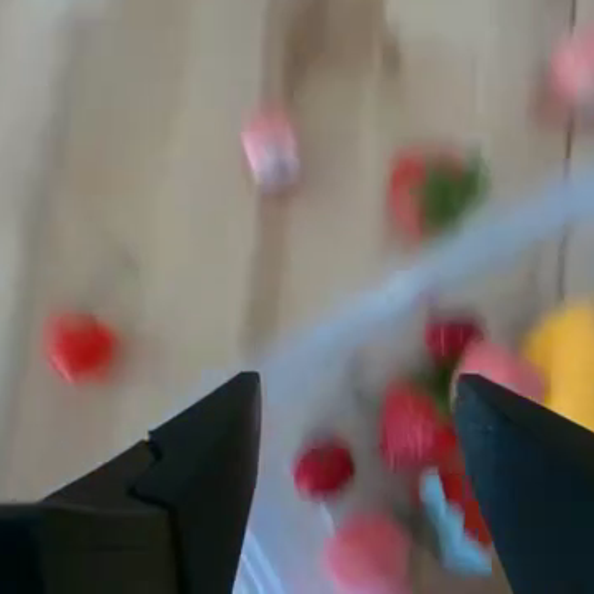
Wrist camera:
the red strawberry seen at (324, 471)_width: 1.0 inches
depth at the red strawberry seen at (324, 471): 8.3 inches
